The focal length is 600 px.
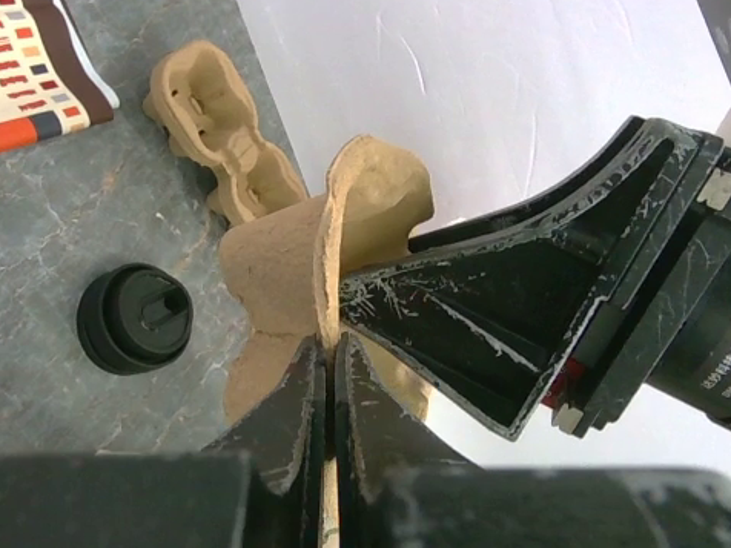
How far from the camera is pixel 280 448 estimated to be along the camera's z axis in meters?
0.08

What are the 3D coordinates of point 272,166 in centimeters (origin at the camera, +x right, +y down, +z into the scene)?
(-9.6, -11.1, 62.0)

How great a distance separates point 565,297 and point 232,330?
469mm

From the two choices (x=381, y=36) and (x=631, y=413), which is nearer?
(x=381, y=36)

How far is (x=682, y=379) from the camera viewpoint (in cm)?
18.7

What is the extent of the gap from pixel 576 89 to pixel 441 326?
0.50 m

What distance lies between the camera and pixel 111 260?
0.50 meters

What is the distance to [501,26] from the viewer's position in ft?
2.04

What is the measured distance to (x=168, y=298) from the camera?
19.62 inches

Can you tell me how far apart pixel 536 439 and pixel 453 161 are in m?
0.39

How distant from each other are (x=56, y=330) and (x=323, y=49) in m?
0.45

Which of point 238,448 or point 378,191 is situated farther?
point 378,191

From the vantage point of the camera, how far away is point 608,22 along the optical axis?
1.904 feet

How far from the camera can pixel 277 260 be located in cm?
17.2

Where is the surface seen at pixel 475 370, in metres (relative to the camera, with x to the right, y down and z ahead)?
(0.035, 0.031, 0.196)

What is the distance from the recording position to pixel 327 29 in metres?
0.70

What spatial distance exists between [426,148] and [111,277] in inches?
15.52

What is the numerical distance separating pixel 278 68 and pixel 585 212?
618mm

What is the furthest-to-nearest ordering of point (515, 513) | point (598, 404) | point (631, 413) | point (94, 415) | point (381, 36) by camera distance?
point (631, 413) → point (381, 36) → point (94, 415) → point (598, 404) → point (515, 513)

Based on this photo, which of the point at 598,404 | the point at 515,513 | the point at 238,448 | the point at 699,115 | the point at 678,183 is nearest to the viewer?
the point at 515,513

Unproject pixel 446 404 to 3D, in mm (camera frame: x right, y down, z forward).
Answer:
(114, 185, 859)

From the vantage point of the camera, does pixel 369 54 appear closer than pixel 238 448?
No

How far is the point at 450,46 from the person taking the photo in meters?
0.65
